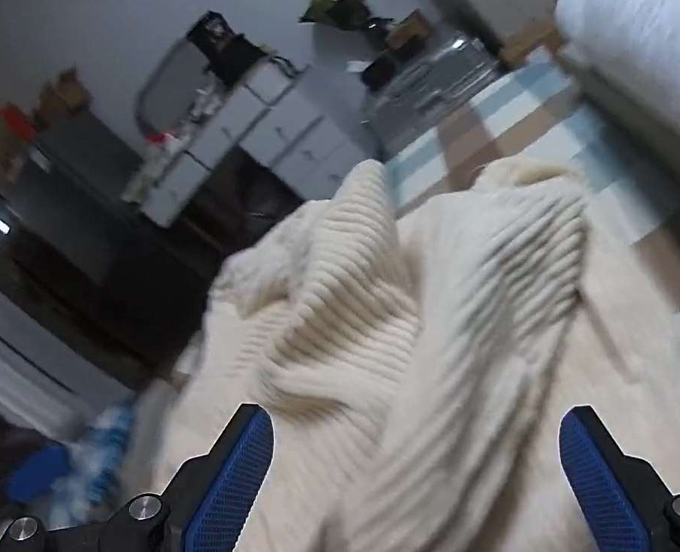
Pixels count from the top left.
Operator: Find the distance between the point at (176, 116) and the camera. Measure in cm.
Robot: 180.3 centimeters
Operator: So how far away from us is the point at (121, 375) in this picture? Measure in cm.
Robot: 238.8 centimeters
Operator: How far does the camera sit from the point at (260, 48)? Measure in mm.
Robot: 1486 millimeters
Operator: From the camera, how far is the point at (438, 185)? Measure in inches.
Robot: 16.6 inches
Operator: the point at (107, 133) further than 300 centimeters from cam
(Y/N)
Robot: N
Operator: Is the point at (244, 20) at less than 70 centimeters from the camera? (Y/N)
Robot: N
